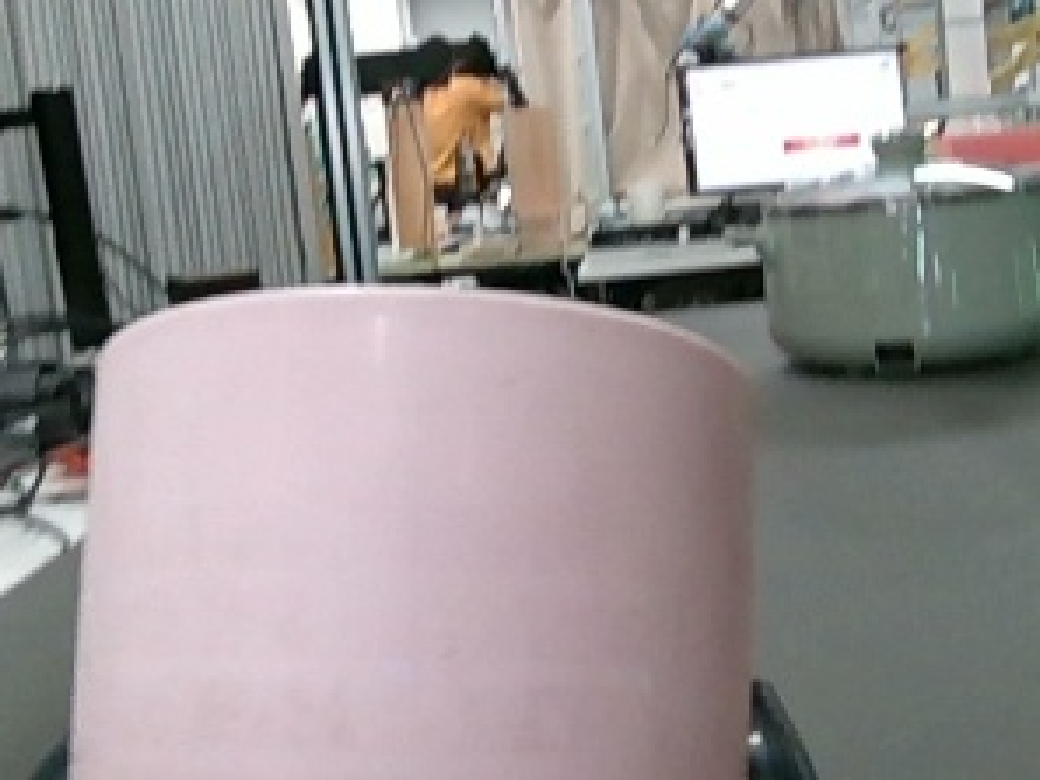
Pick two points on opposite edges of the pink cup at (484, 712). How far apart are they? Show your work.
True size ≈ 6.0 cm
Edges: (74, 695), (742, 723)
Apparent size = sqrt((742 - 74)^2 + (723 - 695)^2) = 669 px
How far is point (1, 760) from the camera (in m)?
0.486
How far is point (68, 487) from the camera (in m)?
0.999
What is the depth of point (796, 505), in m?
0.719
